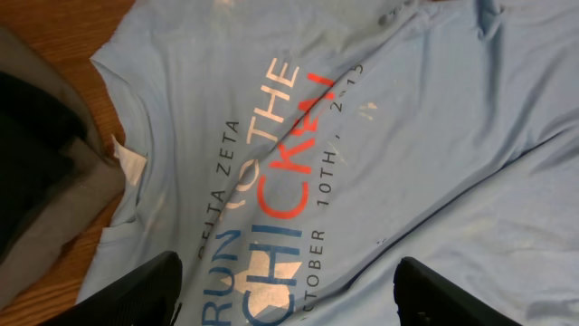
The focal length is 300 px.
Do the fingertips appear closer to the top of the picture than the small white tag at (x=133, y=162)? no
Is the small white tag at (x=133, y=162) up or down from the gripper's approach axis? down
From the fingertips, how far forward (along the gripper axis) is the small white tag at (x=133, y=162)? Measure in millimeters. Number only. 191
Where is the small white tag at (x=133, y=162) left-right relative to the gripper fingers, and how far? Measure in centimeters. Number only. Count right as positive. -15.6
